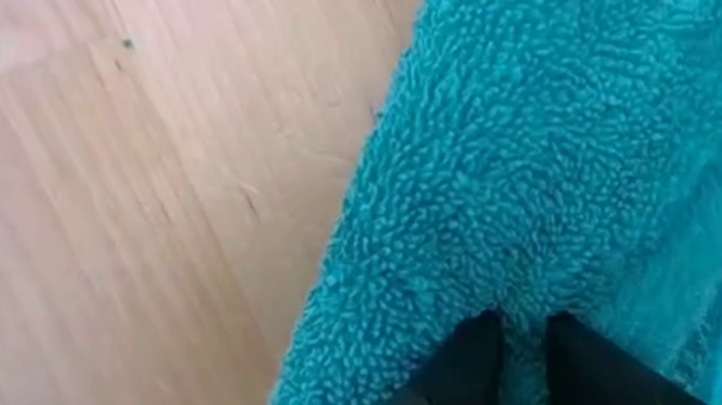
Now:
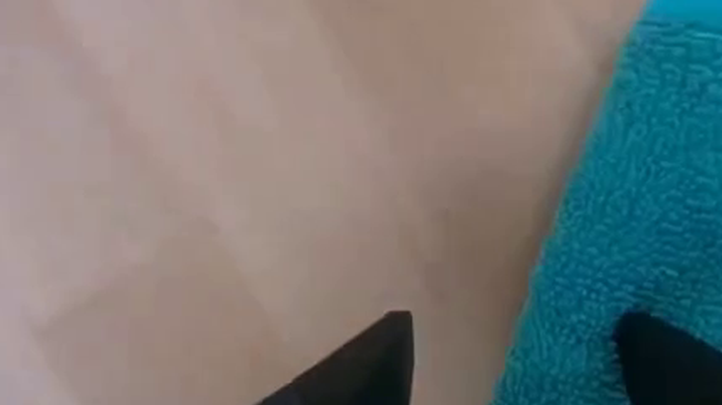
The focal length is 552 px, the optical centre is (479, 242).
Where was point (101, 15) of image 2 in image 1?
out of view
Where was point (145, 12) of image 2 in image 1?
out of view
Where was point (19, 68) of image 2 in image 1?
out of view
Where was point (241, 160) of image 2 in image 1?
out of view
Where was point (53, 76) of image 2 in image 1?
out of view
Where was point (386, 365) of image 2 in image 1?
on the gripper
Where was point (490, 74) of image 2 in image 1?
out of view
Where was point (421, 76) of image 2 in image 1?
out of view
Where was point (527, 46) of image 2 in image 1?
out of view
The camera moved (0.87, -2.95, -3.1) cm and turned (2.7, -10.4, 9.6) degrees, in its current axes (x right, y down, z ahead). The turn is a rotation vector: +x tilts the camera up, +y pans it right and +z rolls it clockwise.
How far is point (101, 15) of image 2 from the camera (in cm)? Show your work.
Same point in image 1: out of view, so can't triangulate
Depth ≈ 12.3 cm
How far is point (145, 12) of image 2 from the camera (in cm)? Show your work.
Same point in image 1: out of view, so can't triangulate
Depth ≈ 12.3 cm
